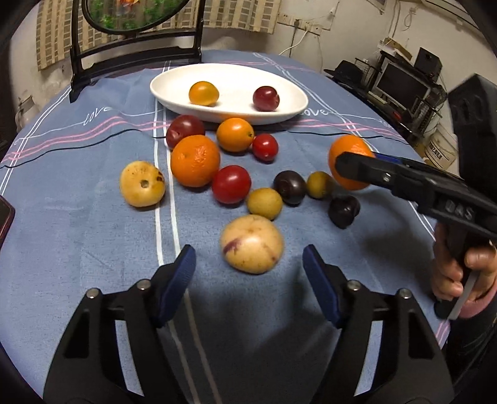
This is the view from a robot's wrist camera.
> How far does the orange fruit located at [195, 157] lie from the point of view of this shot in centimeters? Return JSON.
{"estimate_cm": 14.4}
> How far does the white dish lie from the point of view of this shot in centimeters? Return JSON.
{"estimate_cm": 33.0}
> How far does the pale speckled fruit located at [251, 243] lie from the point of view of this shot in centimeters? Return JSON.
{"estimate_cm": 11.0}
> Teleop here, how wide is the pale speckled fruit located at [251, 243] so I can set the jaws in centimeters? Return JSON.
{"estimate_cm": 3.8}
> how far apart the orange fruit located at [195, 157] and the pale speckled fruit located at [251, 243]
(Unit: centimeters) Return JSON.
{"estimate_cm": 8.0}
